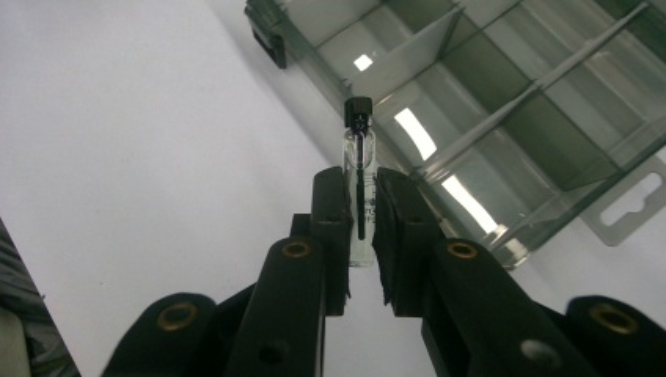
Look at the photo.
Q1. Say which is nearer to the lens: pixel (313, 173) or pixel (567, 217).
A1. Pixel (567, 217).

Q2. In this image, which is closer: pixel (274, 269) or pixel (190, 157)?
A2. Pixel (274, 269).

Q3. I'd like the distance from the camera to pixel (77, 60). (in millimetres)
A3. 200 mm.

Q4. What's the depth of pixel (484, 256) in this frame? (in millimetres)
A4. 69 mm.

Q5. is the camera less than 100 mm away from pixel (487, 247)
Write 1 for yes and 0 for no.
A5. 0

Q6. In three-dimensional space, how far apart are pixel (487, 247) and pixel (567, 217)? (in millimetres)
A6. 45 mm.

